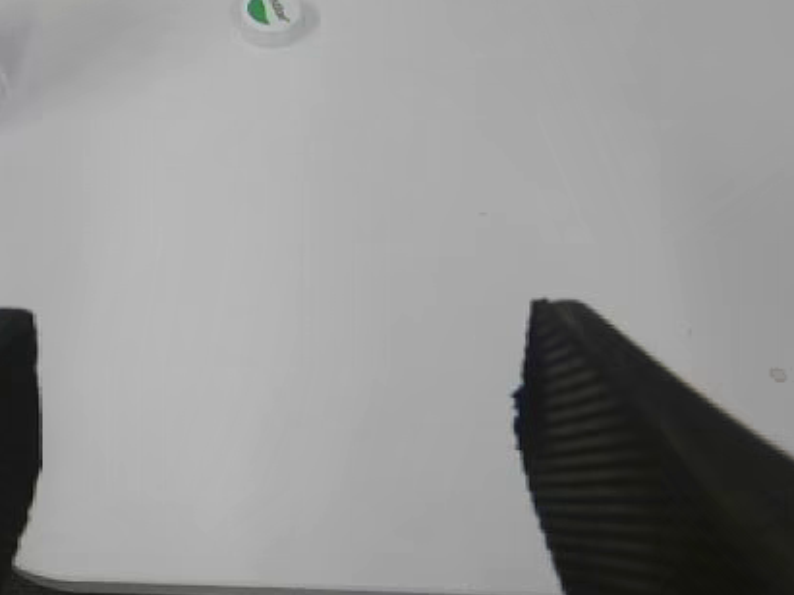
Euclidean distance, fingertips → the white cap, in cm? 35.6 cm.
